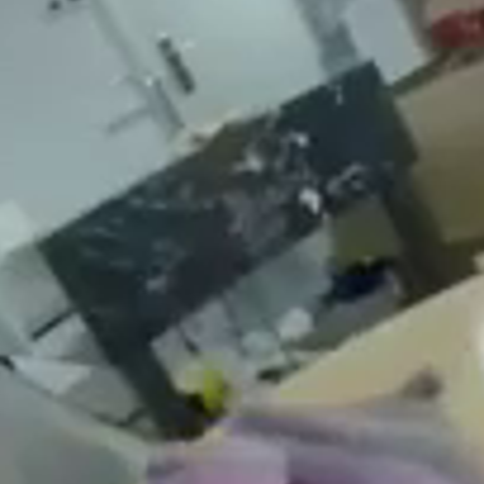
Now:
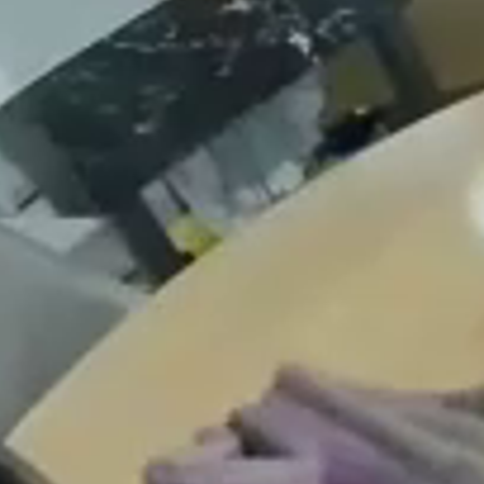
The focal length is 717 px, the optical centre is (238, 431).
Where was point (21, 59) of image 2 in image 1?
[39, 204]
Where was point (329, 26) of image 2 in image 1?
[339, 183]
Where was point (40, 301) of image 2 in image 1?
[41, 445]
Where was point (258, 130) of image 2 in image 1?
[269, 280]
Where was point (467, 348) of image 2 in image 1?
out of view
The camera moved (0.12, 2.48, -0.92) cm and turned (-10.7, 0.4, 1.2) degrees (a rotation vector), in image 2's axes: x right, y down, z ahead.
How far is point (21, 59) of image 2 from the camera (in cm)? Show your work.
Match in image 1: (39, 204)
Lens distortion: too large to triangulate
Depth by eye ≈ 307.4 cm
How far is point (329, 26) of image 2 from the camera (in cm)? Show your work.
Match in image 1: (339, 183)
Lens distortion: too large to triangulate
Depth by eye ≈ 77.0 cm
